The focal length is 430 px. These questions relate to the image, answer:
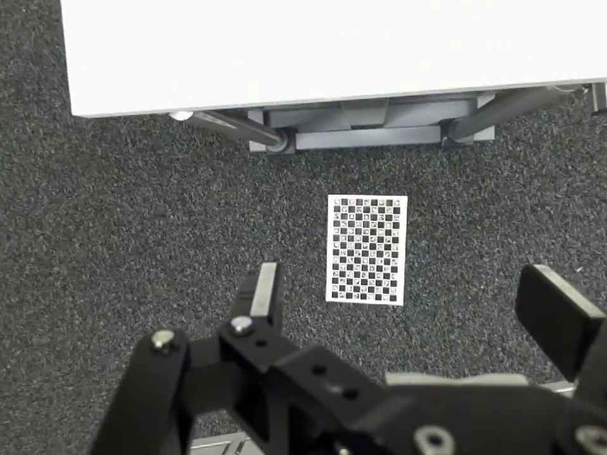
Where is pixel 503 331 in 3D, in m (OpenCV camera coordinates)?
(0.528, 0.274, 1.131)

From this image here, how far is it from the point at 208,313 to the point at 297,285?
277 mm

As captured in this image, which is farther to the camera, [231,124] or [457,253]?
[457,253]

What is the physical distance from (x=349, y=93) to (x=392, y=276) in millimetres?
823

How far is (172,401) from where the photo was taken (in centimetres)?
8.8

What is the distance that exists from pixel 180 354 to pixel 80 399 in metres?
1.513

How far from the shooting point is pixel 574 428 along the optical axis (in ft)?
0.237

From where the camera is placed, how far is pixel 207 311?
4.155 feet

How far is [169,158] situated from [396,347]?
2.709 ft

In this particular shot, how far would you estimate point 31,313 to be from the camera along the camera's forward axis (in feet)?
4.462

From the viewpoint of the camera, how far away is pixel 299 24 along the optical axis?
408 mm

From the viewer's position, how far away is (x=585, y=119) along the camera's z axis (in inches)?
41.20

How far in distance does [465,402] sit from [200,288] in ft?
4.040

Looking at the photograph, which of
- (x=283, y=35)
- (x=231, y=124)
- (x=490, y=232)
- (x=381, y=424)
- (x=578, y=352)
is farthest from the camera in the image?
(x=490, y=232)

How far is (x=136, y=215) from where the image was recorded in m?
1.269

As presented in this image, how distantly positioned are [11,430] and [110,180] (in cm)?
89.2

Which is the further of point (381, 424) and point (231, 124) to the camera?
point (231, 124)

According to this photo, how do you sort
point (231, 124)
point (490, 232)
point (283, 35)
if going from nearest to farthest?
point (283, 35) → point (231, 124) → point (490, 232)

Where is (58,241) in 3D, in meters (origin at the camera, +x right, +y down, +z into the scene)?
(-0.736, 0.041, 1.319)

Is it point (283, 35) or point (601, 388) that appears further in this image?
point (283, 35)

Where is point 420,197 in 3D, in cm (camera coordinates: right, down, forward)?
(30.8, -7.9, 113.1)

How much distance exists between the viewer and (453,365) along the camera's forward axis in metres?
1.163

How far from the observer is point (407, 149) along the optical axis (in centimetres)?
112.4
